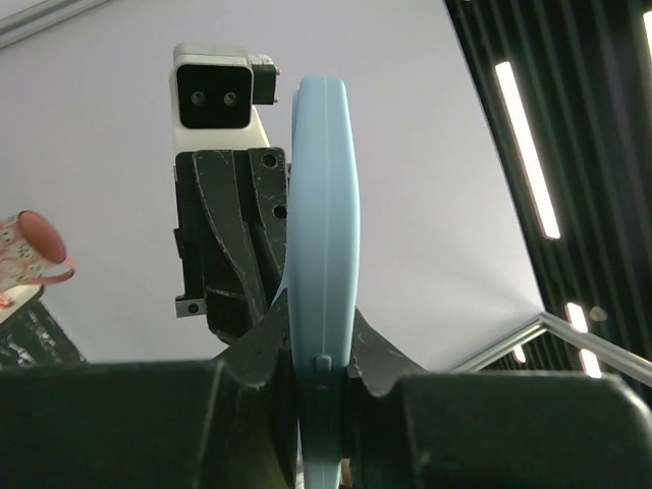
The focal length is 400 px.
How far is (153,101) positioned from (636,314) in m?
2.546

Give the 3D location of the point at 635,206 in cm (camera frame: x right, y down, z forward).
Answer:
(150.8, -20.6, 192.5)

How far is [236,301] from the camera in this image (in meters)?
0.200

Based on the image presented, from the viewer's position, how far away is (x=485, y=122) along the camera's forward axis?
856 mm

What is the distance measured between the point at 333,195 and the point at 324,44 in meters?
0.786

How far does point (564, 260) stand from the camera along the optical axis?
2.538 metres

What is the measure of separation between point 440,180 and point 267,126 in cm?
38.6

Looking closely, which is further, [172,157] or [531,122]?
[531,122]

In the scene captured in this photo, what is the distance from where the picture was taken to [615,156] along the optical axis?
6.289ft

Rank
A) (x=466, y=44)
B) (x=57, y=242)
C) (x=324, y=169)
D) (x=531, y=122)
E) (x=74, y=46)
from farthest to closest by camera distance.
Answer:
(x=466, y=44), (x=531, y=122), (x=74, y=46), (x=57, y=242), (x=324, y=169)

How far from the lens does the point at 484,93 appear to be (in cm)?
255.4

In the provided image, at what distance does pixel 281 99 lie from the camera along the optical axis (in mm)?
774

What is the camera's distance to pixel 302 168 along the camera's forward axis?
8.1 centimetres

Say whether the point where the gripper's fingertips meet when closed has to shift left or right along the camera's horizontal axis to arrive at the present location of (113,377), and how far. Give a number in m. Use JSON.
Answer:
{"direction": "left", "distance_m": 0.016}

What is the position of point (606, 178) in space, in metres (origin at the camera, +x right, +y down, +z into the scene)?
(1.431, -0.356, 2.015)

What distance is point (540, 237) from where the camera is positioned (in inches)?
105.17

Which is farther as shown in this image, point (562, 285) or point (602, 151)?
point (562, 285)

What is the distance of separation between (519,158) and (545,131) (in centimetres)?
28.3

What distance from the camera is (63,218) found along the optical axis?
0.737 meters

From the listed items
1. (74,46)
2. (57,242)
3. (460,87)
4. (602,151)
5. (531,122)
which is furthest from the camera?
(531,122)

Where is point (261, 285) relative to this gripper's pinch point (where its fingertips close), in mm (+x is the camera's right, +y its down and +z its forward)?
(-29, -2, 38)

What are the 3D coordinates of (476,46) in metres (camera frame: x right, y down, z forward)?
(0.927, -1.259, 2.453)

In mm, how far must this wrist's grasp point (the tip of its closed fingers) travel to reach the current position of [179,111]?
148

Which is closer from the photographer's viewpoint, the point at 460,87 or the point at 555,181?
the point at 460,87

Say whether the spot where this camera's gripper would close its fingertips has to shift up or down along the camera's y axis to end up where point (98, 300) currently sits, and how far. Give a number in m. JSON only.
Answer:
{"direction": "down", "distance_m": 0.083}

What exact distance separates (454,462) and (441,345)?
1002 mm

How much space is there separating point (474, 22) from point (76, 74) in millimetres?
2396
